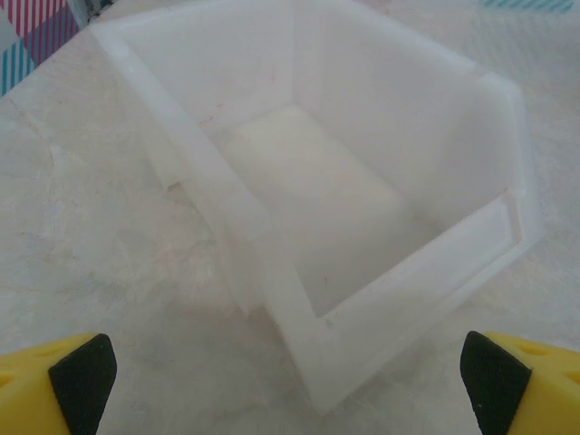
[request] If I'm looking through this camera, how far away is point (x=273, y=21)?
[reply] Approximately 20.0 centimeters
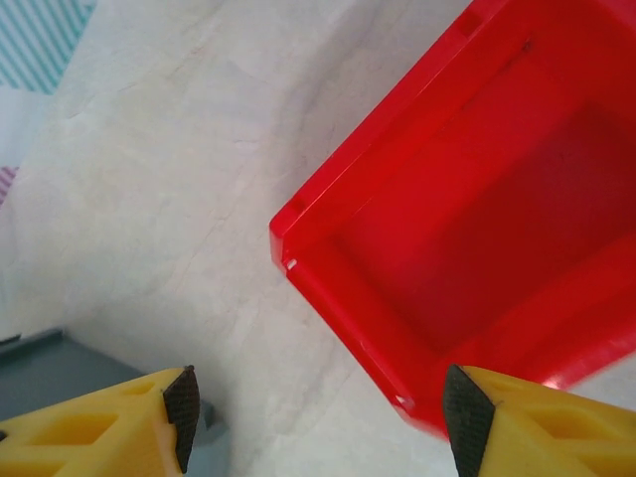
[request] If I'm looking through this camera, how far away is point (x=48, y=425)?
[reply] Approximately 6.5 centimeters
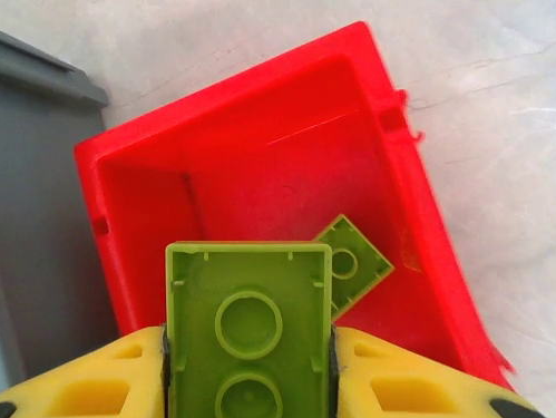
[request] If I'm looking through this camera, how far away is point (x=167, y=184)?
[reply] Approximately 21.0 centimeters
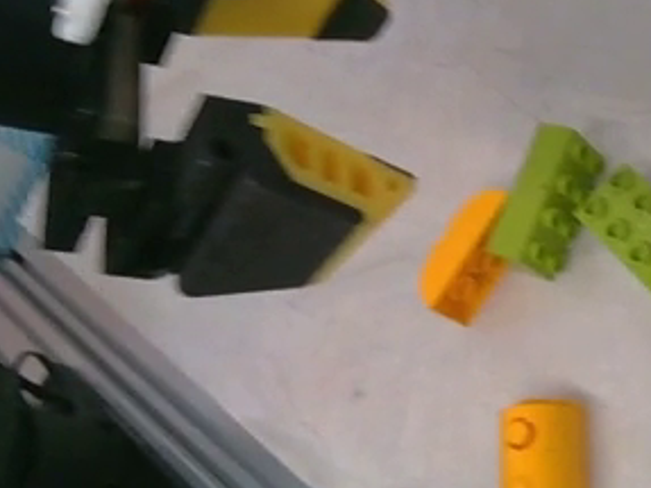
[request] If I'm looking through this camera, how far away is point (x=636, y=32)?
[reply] Approximately 41.4 centimeters
